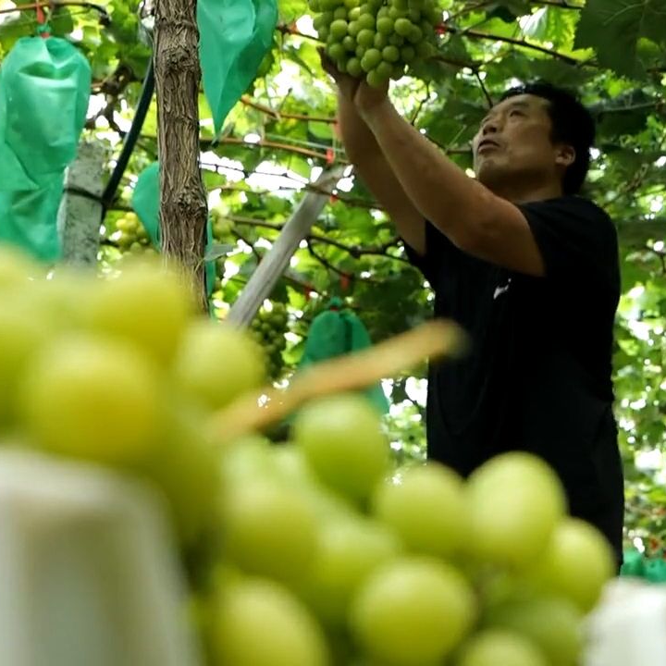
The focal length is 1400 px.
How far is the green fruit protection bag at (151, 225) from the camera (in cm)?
273.8
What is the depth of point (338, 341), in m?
3.365
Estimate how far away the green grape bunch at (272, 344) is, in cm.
364.2
